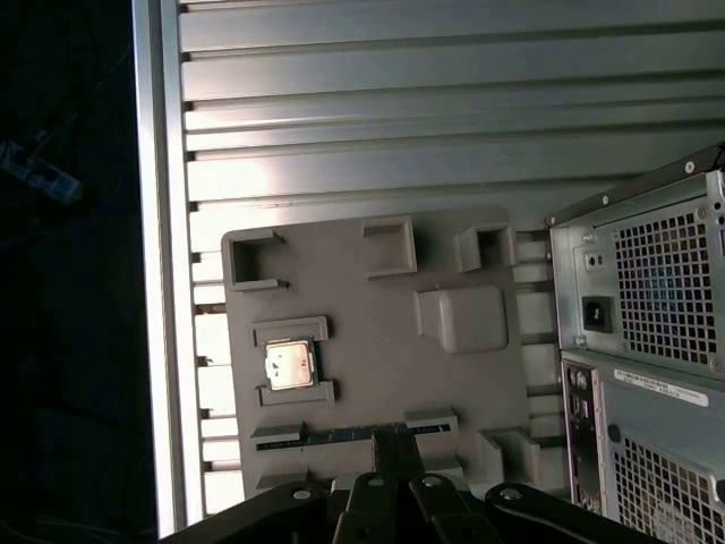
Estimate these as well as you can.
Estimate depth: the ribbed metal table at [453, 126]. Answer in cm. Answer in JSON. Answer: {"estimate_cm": 35.1}
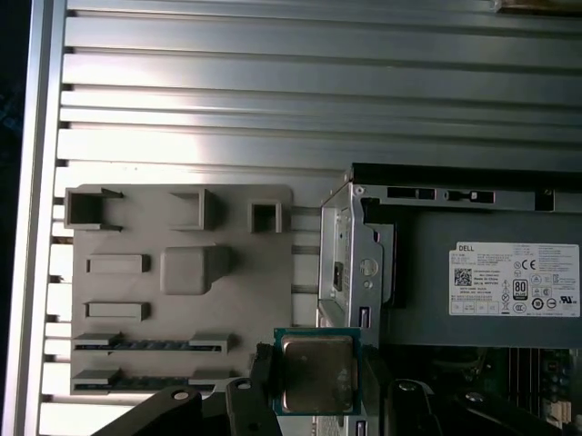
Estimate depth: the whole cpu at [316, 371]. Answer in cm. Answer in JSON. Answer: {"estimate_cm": 15.0}
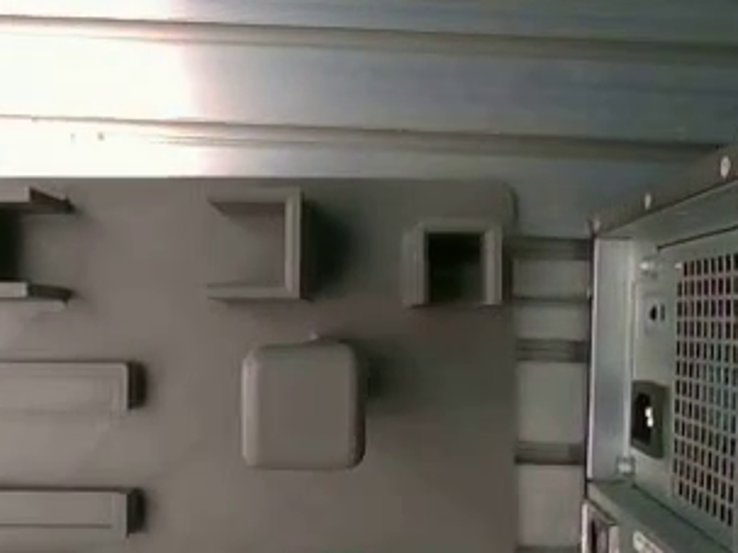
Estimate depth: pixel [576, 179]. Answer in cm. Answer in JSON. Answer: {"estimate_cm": 37.7}
